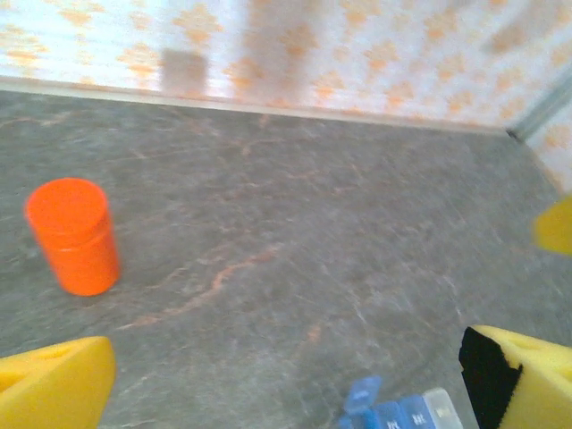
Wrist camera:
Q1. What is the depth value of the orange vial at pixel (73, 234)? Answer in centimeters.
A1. About 24.5 centimeters.

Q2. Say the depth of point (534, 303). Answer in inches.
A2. Depth: 18.6 inches.

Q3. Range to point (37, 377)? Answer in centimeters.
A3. 6.7 centimeters.

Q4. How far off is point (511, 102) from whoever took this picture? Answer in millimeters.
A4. I'd say 710 millimeters.

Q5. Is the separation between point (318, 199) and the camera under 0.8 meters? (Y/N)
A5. Y

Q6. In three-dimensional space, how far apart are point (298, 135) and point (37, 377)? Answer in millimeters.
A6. I'd say 505 millimeters.

